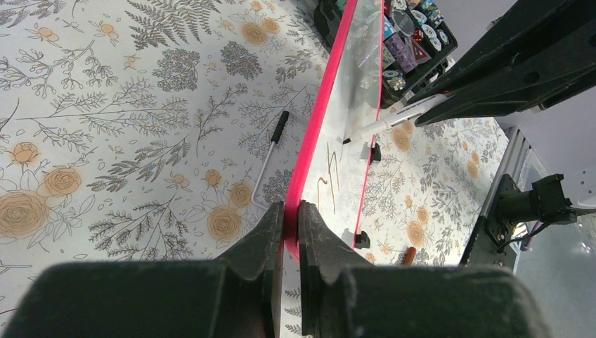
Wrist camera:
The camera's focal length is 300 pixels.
<question>Tell me the sideways distance I'd have to cover to line up with the pen at pixel (x=423, y=105). Use cm. Leave out the unit. Positive means right.</question>
<answer>9.4</answer>
<question>Along the tool's pointing axis, how far past the tip is the pen at pixel (x=423, y=105), in cm? Leave out the unit.</question>
<answer>10.0</answer>
